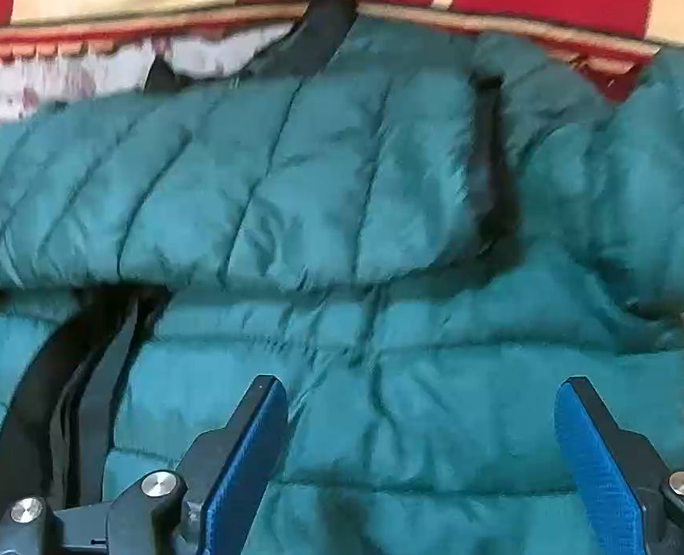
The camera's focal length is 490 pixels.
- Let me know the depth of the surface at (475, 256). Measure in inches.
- Close to 6.7 inches.
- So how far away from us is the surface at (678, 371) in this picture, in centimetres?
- It's 13.1 centimetres away.
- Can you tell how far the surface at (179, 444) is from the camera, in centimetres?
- Its depth is about 15.0 centimetres.
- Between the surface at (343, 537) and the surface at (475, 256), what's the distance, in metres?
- roughly 0.104 metres
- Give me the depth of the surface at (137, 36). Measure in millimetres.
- Around 333 millimetres.
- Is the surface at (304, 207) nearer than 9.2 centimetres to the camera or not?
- no
